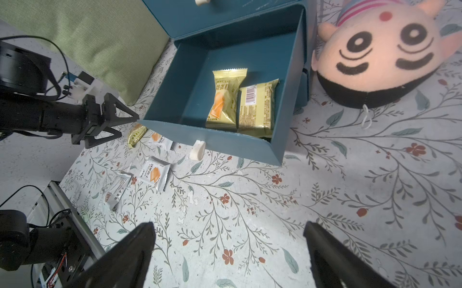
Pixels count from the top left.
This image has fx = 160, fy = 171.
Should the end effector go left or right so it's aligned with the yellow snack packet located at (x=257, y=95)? right
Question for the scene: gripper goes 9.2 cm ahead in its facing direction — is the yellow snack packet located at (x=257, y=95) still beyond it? yes
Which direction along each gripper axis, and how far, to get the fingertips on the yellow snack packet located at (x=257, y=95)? right: 3.5 cm, up: 4.4 cm and forward: 15.0 cm
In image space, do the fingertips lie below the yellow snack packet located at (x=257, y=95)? yes
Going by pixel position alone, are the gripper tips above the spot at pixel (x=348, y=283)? yes
